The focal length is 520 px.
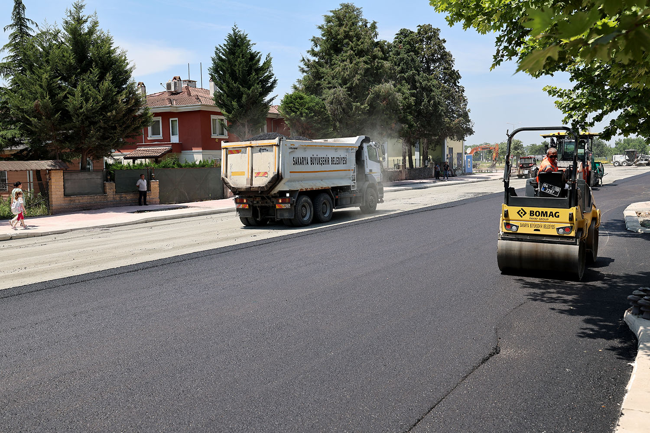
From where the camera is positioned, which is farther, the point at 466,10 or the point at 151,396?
the point at 466,10

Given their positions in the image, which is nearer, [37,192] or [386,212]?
[386,212]

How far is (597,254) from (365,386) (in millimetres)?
7921

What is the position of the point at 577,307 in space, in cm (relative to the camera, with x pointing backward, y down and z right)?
(-671, 118, 327)

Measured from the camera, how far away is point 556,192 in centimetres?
816

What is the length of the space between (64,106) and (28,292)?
17.0 m

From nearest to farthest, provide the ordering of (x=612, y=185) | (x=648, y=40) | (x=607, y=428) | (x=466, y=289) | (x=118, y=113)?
(x=648, y=40)
(x=607, y=428)
(x=466, y=289)
(x=118, y=113)
(x=612, y=185)

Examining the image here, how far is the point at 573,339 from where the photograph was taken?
5539mm

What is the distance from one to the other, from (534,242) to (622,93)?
4.01 metres

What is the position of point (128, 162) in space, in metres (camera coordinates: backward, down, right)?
(-41.16, -4.33, -15.63)

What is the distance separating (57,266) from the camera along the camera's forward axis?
10.6 m

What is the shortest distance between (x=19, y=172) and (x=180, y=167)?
28.9 feet

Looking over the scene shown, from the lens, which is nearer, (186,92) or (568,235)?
(568,235)

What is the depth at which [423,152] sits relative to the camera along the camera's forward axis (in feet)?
189

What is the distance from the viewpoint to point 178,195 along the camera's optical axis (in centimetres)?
2786

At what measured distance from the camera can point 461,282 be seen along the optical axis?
812 cm

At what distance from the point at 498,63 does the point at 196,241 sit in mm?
8477

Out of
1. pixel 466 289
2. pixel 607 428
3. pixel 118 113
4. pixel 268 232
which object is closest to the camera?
pixel 607 428

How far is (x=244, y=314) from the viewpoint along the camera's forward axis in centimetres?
663

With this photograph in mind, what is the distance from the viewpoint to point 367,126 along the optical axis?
4334 centimetres

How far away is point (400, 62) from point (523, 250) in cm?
4574

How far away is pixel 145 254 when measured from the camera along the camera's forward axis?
38.2ft

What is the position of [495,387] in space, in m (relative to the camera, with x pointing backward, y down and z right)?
(-4.36, 1.44, 1.44)
